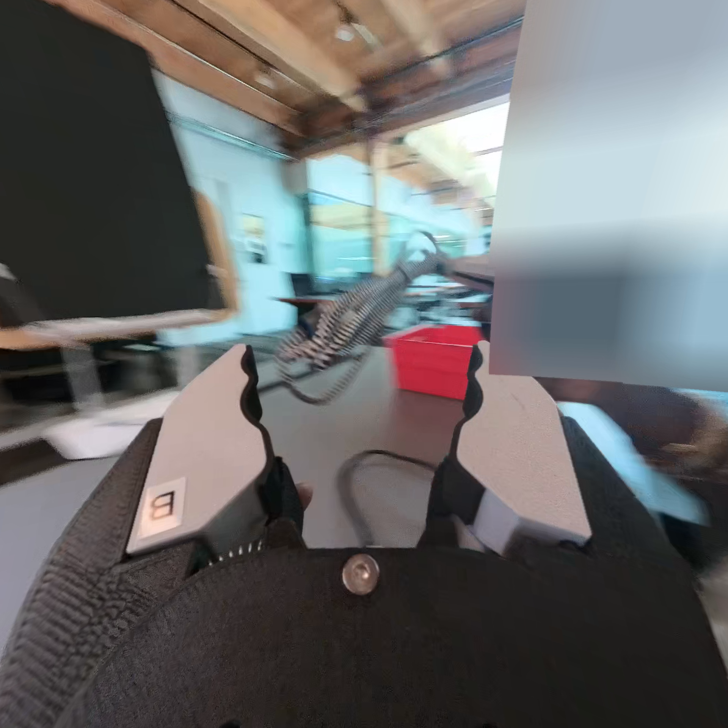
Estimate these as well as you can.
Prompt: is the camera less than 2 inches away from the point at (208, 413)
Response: No

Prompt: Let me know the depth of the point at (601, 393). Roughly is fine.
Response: 10 inches

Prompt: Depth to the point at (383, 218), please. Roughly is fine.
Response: 192 inches

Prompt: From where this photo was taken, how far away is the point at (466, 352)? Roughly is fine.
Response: 19 inches

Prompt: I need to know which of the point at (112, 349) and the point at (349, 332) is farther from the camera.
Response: The point at (112, 349)

